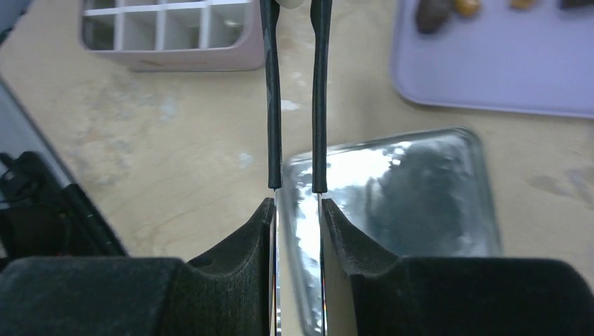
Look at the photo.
- Compute the depth of the divided tin in camera coordinates. Answer in centimeters. It may not be in the frame, in which case answer "can't see it".
- About 28.5 centimeters from the camera.
- Give a pixel on a silver lid, and its distance along the optical axis in centimeters. It may not be in the frame, in which case answer "can't see it".
- (392, 197), 28.2 centimeters
